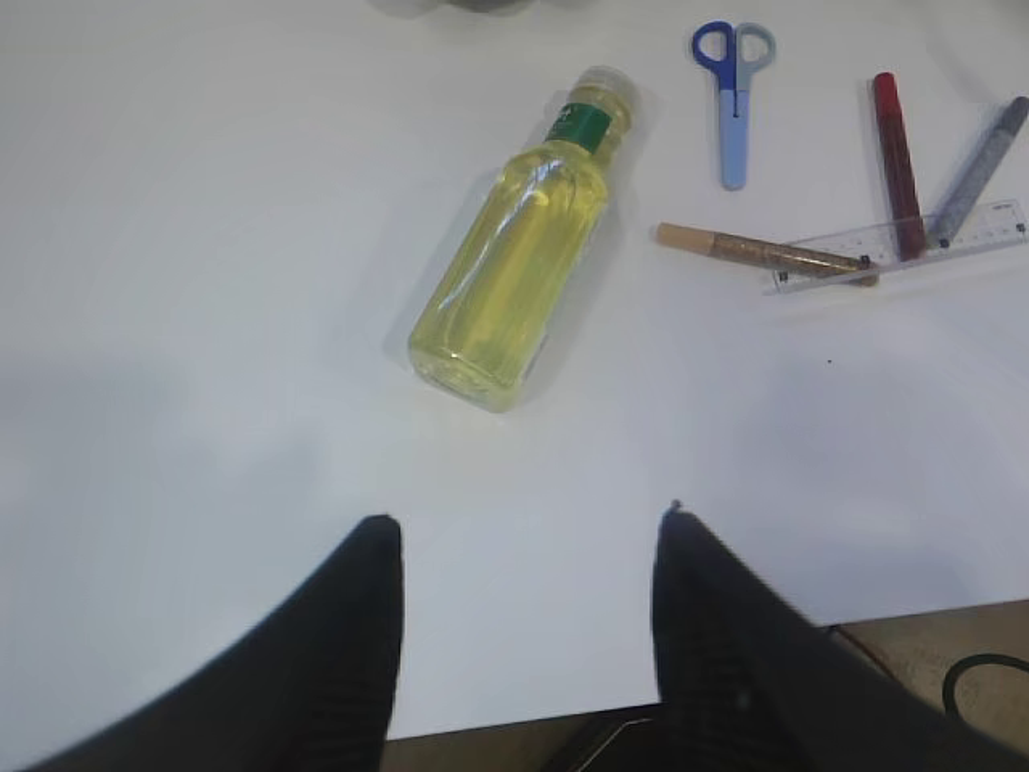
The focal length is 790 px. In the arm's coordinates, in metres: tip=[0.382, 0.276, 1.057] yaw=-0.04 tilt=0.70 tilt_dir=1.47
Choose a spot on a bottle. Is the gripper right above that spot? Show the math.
Bottle: at (479, 330)
Going straight down, the gripper lands at: (491, 614)
Error right in the image ≈ -0.009 m
Error up in the image ≈ 0.131 m
Image right, in the arm's axes = (cos(yaw), sin(yaw)) = (cos(-0.04), sin(-0.04)) = (0.999, -0.040)
Image up, in the arm's axes = (-sin(yaw), cos(yaw)) = (0.040, 0.999)
Move = error right × image right + error up × image up = -0.009 × (0.999, -0.040) + 0.131 × (0.040, 0.999) = (-0.004, 0.131) m
Goal = tip + move = (0.382, 0.276) + (-0.004, 0.131) = (0.378, 0.407) m
Length of the move = √((-0.004)² + 0.131²) = 0.131 m
Lined up (within 0.02 m)? 0.131 ≥ 0.02, so no
